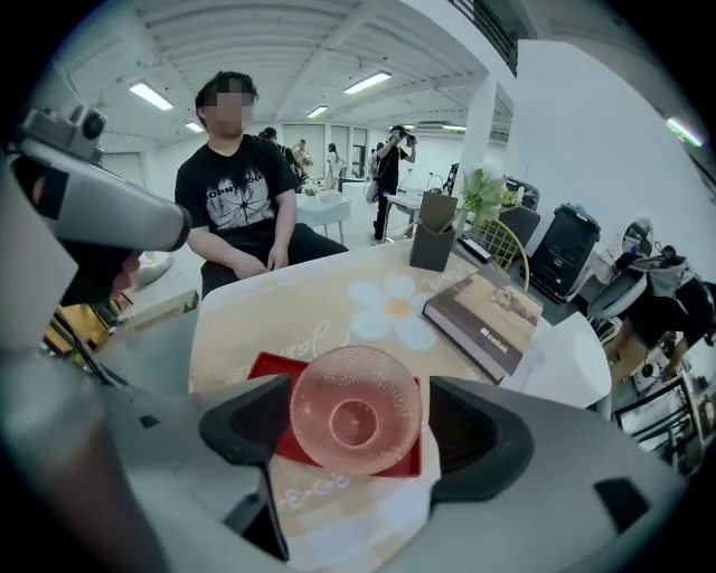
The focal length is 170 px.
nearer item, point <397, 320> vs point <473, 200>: point <397, 320>
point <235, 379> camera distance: 17.2 centimeters
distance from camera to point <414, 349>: 22.3 centimeters
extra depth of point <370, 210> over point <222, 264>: 286.3 centimeters
